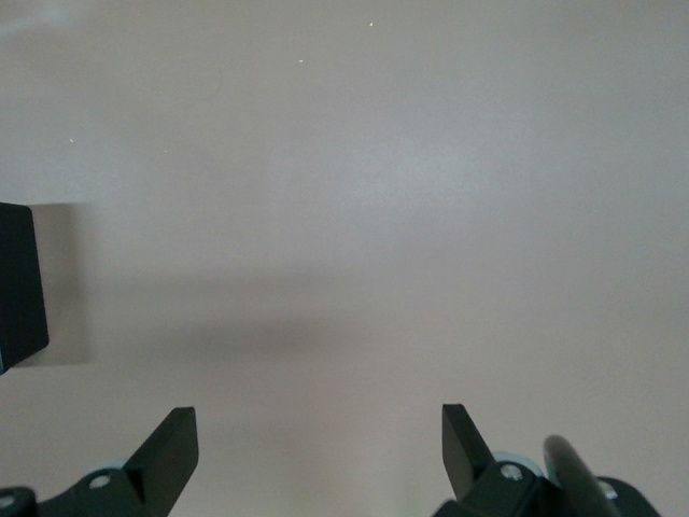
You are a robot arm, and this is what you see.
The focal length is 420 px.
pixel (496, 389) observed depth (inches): 26
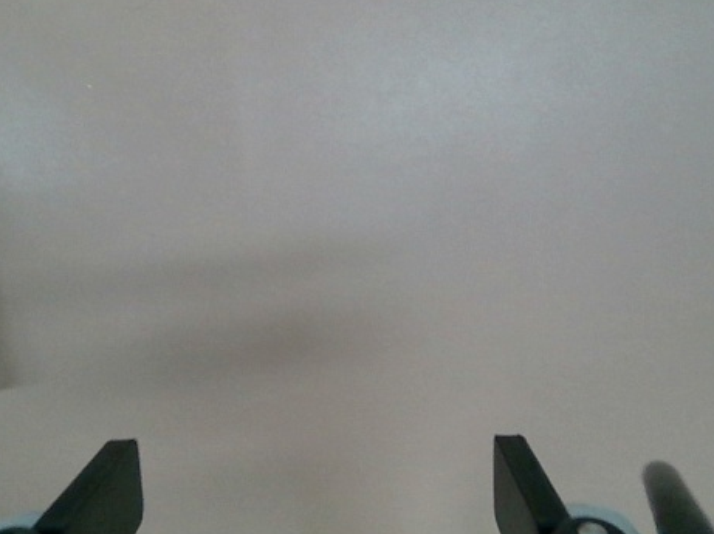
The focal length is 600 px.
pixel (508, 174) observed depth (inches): 25
